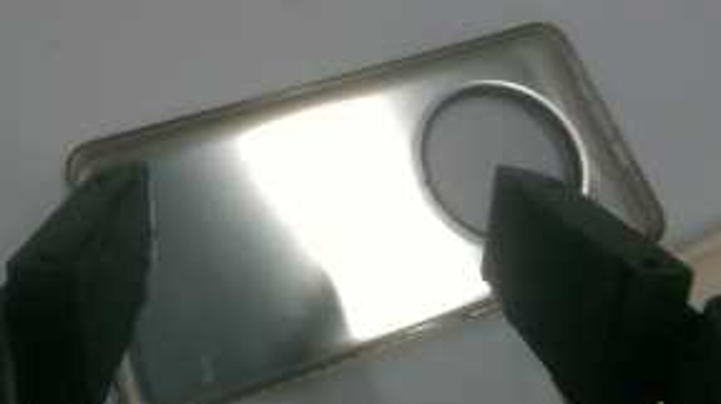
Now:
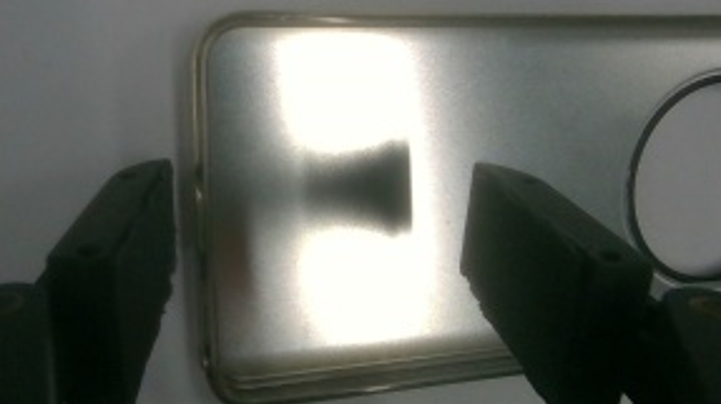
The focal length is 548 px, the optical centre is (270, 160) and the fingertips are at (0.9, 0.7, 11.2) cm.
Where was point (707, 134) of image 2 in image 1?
[475, 135]
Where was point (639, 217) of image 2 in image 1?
[451, 206]
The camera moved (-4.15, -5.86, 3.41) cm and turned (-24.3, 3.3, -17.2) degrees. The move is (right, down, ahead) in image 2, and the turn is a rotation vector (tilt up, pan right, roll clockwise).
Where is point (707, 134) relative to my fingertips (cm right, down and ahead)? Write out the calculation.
In image 1: (475, 135)
Lens distortion: small
Corrected for the turn = (475, 135) rotated by (24.3, -3.3, 17.2) degrees = (491, -45)
Disparity in x = 491 - 707 = -216 px
Pixels from centre = 491 - 270 = 221 px
Depth = (focal length * move right - pixels from centre * move ahead) / disparity = (548 * (-4.15) - 221 * 3.41) / (-216) = (-2274.2 - 753.61) / (-216) = -3027.81 / (-216) = 14.0 cm
Right of the camera = (x - centre x) * depth / focal length = (707 - 270) * 14.0 / 548 = 11.2 cm
Down from the camera = (y - centre y) * depth / focal length = (134 - 160) * 14.0 / 548 = -0.7 cm
Offset = (right, down, depth) - fingertips = (11.2, -0.7, 14.0) - (0.9, 0.7, 11.2) = (10.3, -1.4, 2.8) cm
Would the fingertips close on that exact spot? no
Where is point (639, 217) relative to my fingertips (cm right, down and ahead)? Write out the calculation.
In image 1: (451, 206)
Lens distortion: small
Corrected for the turn = (451, 206) rotated by (24.3, -3.3, 17.2) degrees = (436, 21)
Disparity in x = 436 - 639 = -203 px
Pixels from centre = 436 - 270 = 166 px
Depth = (focal length * move right - pixels from centre * move ahead) / disparity = (548 * (-4.15) - 166 * 3.41) / (-203) = (-2274.2 - 566.06) / (-203) = -2840.26 / (-203) = 14.0 cm
Right of the camera = (x - centre x) * depth / focal length = (639 - 270) * 14.0 / 548 = 9.4 cm
Down from the camera = (y - centre y) * depth / focal length = (217 - 160) * 14.0 / 548 = 1.5 cm
Offset = (right, down, depth) - fingertips = (9.4, 1.5, 14.0) - (0.9, 0.7, 11.2) = (8.5, 0.8, 2.8) cm
Would the fingertips close on that exact spot? no
